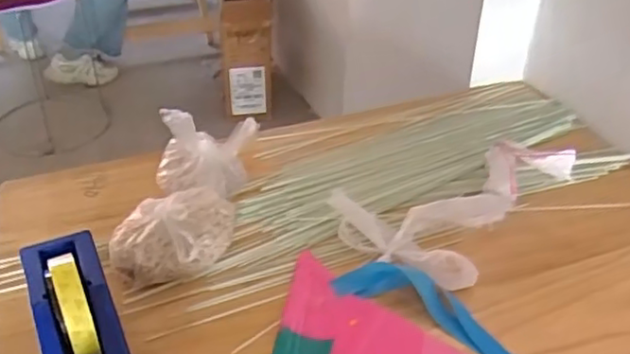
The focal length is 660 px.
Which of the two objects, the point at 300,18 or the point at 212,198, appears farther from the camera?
the point at 300,18

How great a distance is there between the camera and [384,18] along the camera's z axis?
1.286 m

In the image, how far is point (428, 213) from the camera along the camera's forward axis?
29.69 inches

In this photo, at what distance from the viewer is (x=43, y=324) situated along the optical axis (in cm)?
52.7

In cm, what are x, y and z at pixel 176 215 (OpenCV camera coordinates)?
(-15.0, 4.1, 70.1)

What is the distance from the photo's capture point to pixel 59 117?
1.886 meters

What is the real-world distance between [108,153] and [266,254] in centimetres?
140.4

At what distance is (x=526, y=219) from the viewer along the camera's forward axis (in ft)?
2.547

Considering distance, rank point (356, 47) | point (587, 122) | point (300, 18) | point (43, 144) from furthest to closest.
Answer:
1. point (300, 18)
2. point (43, 144)
3. point (356, 47)
4. point (587, 122)

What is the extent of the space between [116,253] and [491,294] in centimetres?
39.9

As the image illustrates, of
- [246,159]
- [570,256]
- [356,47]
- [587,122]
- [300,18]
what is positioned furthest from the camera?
[300,18]

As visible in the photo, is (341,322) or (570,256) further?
(570,256)

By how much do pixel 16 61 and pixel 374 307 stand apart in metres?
2.437

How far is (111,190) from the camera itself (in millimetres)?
817

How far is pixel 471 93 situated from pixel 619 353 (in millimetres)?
499

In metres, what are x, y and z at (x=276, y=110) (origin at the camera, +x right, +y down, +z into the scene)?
(-0.128, -0.221, 2.180)

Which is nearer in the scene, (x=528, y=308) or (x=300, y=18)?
(x=528, y=308)

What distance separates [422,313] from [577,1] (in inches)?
21.63

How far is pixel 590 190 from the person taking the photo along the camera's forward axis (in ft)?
2.694

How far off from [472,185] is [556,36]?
318mm

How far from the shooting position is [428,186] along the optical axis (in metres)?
0.821

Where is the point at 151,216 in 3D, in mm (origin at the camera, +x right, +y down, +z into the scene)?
(-177, 43, 703)

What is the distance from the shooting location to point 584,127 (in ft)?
3.112
